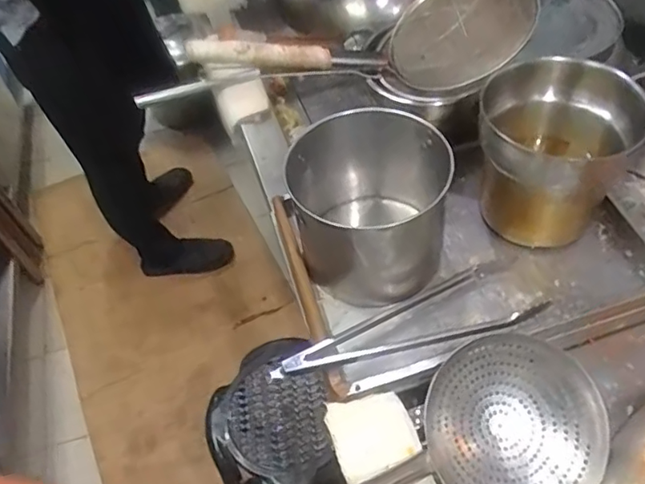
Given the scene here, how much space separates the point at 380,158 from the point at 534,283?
31.7cm

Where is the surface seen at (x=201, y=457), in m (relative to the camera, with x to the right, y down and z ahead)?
(-0.316, 0.565, 1.518)

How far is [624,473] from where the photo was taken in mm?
688

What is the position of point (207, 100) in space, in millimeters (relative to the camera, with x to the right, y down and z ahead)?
(-405, -502, 2058)

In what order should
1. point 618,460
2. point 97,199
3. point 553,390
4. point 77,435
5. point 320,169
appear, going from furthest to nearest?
point 97,199 → point 77,435 → point 320,169 → point 553,390 → point 618,460

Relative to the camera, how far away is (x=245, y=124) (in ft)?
3.859

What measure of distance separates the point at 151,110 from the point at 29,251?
70.3 cm

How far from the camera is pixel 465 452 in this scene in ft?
2.508

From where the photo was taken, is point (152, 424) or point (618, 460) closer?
point (618, 460)

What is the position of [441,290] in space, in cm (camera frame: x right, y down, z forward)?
(18.3, 7.4, 87.2)

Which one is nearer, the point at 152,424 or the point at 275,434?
the point at 275,434

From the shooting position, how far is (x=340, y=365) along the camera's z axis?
2.563 feet

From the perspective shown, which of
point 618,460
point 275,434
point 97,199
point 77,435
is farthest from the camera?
point 97,199

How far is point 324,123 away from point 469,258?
312mm

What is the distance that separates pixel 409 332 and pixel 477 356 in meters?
0.108

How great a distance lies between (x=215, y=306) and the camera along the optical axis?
5.852 feet

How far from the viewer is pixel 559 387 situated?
78.5cm

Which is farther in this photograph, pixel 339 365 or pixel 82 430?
pixel 82 430

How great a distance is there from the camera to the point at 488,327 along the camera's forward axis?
797 millimetres

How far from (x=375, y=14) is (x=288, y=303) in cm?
87.8

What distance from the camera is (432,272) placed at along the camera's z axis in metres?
0.871

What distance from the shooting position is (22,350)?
67.60 inches

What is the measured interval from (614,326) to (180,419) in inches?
46.13
